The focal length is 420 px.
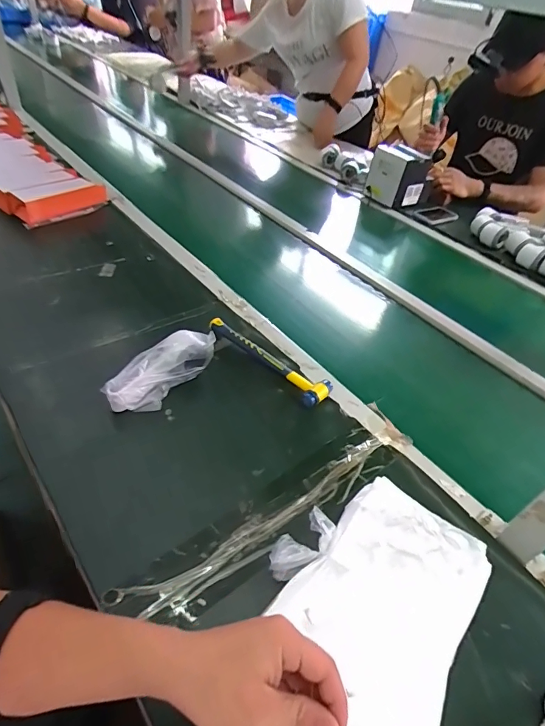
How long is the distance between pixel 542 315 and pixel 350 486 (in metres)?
1.726

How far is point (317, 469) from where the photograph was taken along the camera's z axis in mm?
575

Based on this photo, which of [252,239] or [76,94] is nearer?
[252,239]

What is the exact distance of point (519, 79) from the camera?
1237 millimetres

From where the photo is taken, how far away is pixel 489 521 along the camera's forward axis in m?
0.545

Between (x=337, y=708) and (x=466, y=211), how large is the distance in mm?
1418

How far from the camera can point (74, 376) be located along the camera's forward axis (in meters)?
0.660

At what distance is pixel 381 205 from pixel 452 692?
1.182 meters

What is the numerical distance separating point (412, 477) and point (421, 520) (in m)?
0.107

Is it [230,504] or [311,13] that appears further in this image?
[311,13]

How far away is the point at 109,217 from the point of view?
102.9 cm

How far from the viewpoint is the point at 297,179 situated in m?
1.592

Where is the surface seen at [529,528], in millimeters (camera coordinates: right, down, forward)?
(286, 184, 470)

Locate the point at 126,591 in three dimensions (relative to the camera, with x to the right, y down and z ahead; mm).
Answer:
(-150, 235, 433)

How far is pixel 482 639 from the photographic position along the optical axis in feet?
1.430

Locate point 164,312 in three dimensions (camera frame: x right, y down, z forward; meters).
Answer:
(-0.198, -0.093, 0.775)

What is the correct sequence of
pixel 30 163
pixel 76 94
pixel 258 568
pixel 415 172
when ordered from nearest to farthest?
pixel 258 568
pixel 30 163
pixel 415 172
pixel 76 94

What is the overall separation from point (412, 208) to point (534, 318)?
3.088ft

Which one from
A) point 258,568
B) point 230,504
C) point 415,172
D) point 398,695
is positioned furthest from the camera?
point 415,172

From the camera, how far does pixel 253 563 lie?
1.539ft

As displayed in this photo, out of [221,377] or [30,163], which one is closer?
[221,377]

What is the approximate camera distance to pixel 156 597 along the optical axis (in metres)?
0.434

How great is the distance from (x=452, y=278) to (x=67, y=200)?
160.8 cm
